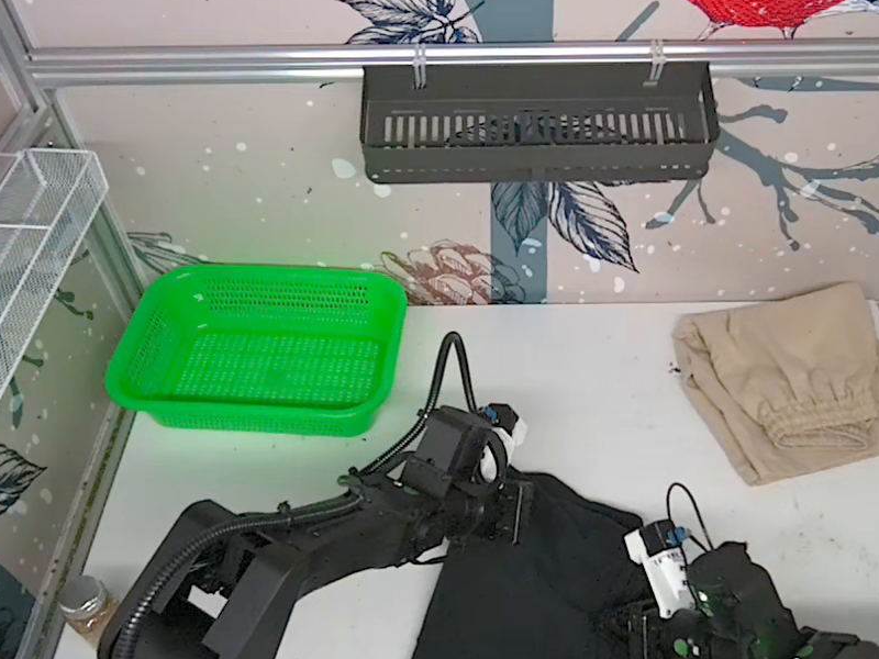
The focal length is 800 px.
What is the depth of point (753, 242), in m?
1.19
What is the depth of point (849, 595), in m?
0.95
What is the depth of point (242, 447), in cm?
107.3
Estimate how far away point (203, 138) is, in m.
1.04
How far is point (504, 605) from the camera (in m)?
0.89
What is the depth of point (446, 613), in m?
0.90
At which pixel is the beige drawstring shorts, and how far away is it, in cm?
(789, 382), 107.7 cm
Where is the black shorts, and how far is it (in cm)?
(533, 636), 87.9 cm
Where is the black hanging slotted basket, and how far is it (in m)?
(465, 122), 1.074 m
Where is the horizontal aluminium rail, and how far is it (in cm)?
(811, 58), 92.2 cm
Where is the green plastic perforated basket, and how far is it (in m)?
(245, 349), 1.190 m
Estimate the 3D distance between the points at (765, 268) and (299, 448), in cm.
74.3
